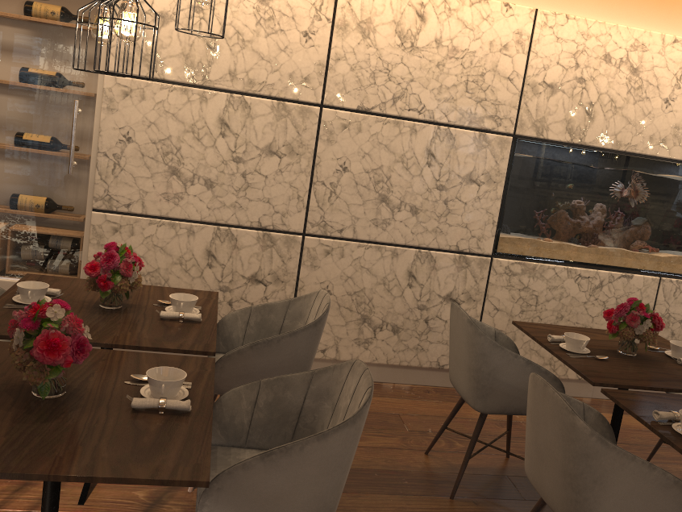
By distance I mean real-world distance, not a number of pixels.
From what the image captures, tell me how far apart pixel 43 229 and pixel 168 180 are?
2.53ft

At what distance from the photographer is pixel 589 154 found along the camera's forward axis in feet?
15.1

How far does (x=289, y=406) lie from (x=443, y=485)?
1.27m

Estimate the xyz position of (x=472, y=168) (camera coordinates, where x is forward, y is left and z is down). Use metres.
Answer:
(4.49, -0.84, -0.55)

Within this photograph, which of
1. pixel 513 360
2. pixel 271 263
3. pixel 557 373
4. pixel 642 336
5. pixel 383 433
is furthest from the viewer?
pixel 557 373

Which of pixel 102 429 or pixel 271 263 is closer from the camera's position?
pixel 102 429

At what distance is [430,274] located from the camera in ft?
15.1

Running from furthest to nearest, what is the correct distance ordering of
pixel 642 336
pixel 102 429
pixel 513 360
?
pixel 642 336
pixel 513 360
pixel 102 429

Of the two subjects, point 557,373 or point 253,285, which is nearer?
point 253,285

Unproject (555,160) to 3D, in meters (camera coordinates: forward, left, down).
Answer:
(4.58, -1.40, -0.62)

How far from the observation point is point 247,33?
411 centimetres

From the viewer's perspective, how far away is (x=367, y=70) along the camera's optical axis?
4260mm

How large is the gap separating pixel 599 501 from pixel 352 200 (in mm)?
2507

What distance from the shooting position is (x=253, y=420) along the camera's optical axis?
2.55 meters

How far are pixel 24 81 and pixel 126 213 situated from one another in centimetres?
91

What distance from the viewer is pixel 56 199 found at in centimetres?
419

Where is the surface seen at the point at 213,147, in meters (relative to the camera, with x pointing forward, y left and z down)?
(4.22, 0.75, -0.64)

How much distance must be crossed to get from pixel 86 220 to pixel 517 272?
8.89ft

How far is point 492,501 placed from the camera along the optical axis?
11.0 feet

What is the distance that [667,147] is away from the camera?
184 inches

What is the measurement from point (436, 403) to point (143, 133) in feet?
7.92

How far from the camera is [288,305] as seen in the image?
347cm

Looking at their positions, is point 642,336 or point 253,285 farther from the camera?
point 253,285
